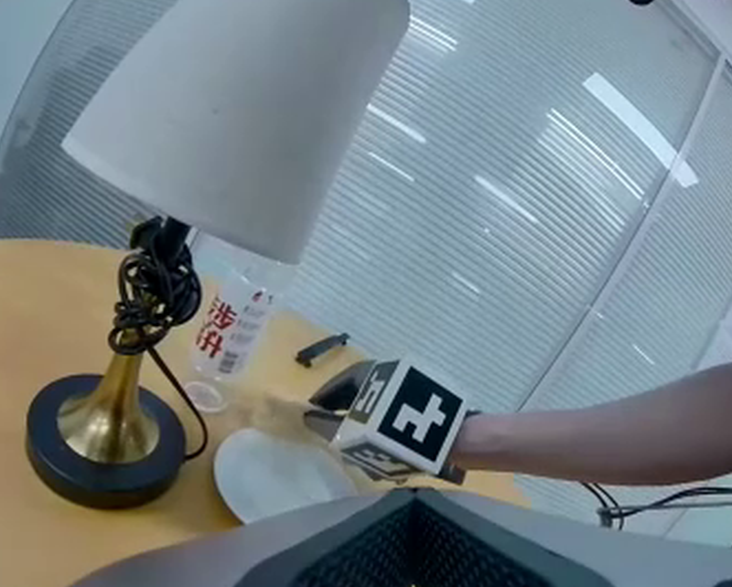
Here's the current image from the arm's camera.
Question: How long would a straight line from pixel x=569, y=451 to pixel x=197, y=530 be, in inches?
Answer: Approx. 11.7 inches.

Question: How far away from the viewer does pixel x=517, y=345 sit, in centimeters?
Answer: Approx. 88.9 centimeters.

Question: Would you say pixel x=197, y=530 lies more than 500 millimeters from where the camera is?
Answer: No.

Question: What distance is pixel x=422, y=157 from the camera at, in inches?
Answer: Approx. 34.3 inches.

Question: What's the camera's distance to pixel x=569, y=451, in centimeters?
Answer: Approx. 20.9 centimeters.

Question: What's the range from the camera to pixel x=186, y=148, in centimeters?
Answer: Approx. 12.8 centimeters.

